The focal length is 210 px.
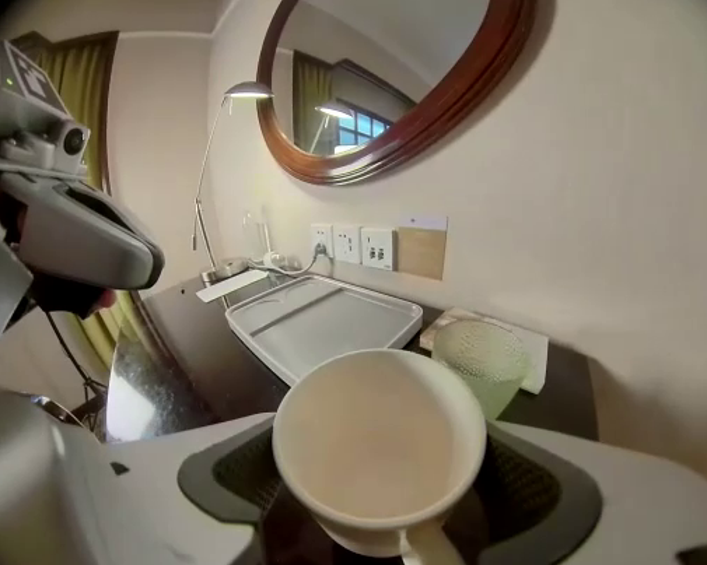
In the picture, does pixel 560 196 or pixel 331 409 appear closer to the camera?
pixel 331 409

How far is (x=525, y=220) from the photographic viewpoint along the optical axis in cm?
24.9

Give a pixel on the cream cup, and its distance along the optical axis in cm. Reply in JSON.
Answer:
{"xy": [375, 446], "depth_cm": 8.6}

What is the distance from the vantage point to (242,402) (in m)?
0.218

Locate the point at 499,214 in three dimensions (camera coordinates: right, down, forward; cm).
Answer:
(21.9, -11.1, 27.6)

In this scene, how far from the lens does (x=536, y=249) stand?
24.6 centimetres

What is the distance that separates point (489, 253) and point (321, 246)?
41.6 cm

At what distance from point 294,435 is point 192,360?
0.331 m

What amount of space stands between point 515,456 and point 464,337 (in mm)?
122

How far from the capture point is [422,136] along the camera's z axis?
0.998 ft

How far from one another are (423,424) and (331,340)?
0.744ft

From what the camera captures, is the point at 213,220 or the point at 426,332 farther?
the point at 213,220

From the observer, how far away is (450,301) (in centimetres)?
37.3

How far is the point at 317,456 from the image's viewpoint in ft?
0.256

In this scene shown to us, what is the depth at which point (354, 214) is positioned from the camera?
48.2cm

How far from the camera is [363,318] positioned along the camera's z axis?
34.8 centimetres

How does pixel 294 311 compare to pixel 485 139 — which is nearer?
pixel 485 139

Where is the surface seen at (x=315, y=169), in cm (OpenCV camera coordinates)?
(-9.5, -27.5, 49.5)
